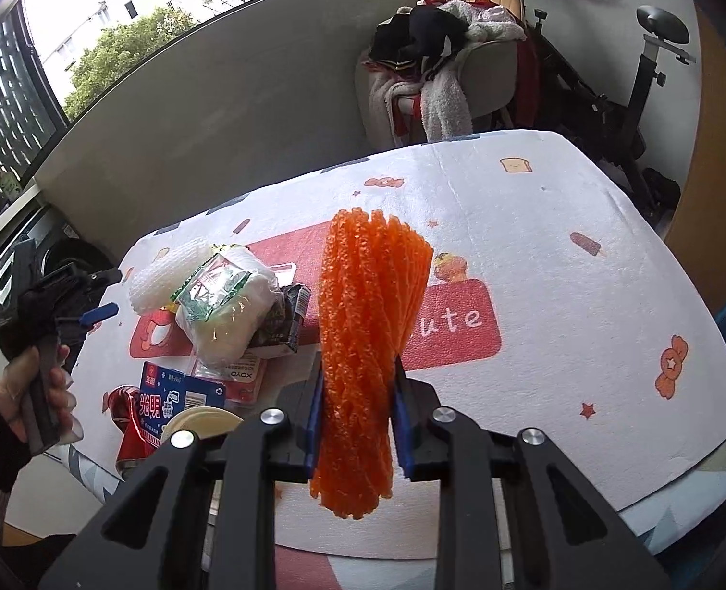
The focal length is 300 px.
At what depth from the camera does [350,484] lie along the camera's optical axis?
0.276ft

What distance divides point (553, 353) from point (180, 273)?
1.252ft

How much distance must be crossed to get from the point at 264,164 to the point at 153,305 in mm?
961

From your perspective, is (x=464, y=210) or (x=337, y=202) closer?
(x=464, y=210)

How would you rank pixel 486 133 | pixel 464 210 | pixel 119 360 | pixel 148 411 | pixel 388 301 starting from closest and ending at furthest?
pixel 388 301, pixel 148 411, pixel 464 210, pixel 119 360, pixel 486 133

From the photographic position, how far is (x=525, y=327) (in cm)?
20.7

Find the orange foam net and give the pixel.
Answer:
(370, 345)

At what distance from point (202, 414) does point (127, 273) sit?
0.544 m

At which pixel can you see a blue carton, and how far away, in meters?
(178,403), 0.195 meters

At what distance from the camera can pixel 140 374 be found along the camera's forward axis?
30.9cm

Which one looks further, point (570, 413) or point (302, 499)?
point (302, 499)

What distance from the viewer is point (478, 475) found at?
0.055 metres

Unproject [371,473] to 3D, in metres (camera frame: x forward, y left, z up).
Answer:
(0.087, -0.003, -0.060)

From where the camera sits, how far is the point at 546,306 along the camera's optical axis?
21.0cm

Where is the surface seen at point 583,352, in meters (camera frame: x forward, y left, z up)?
(0.176, -0.168, -0.045)

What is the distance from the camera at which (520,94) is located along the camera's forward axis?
0.715 meters

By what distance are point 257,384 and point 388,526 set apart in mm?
158

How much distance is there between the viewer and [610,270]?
0.666 ft

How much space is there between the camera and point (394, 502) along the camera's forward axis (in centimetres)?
16.0
